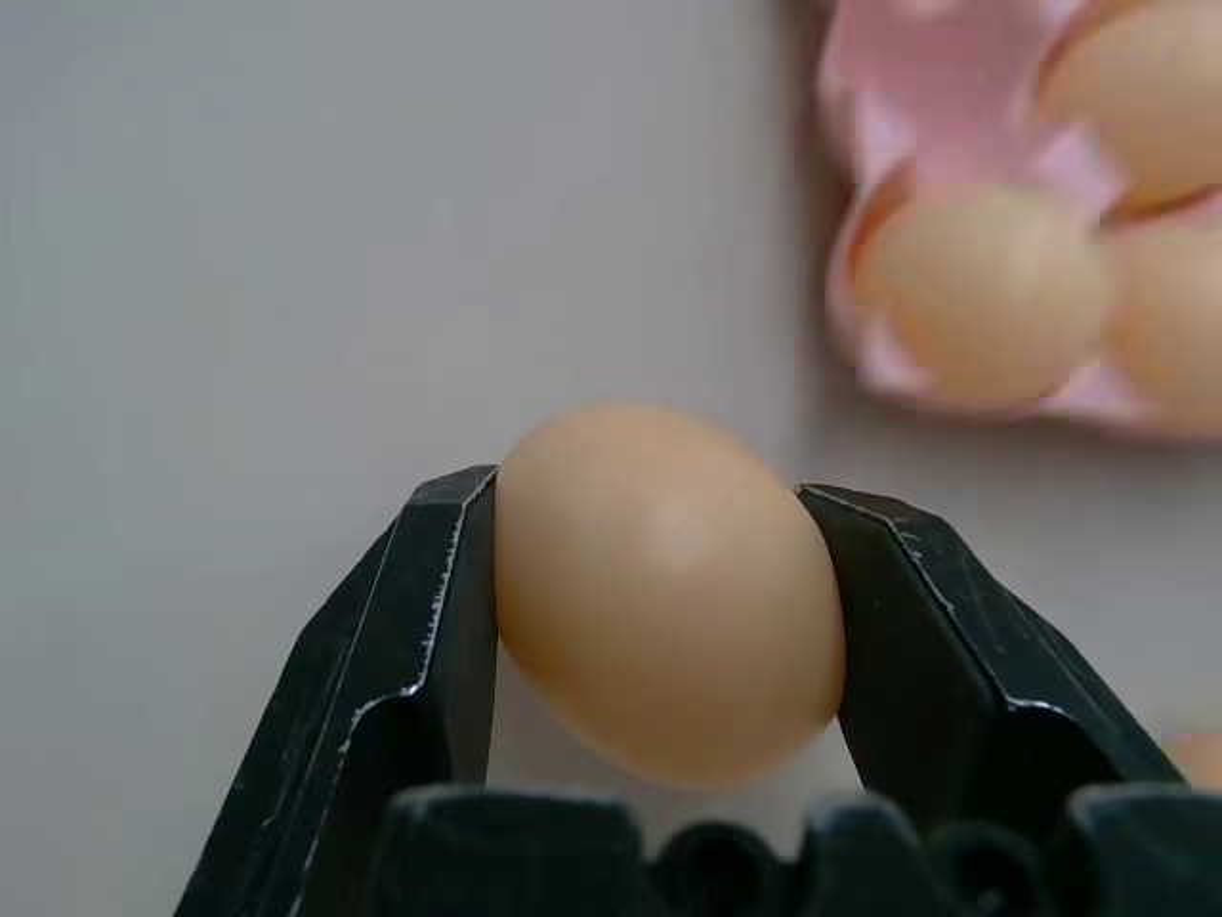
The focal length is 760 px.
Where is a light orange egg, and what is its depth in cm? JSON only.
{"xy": [1180, 258], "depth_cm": 13.8}
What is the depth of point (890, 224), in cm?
13.7
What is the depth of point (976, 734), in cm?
6.1
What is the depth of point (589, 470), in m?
0.086
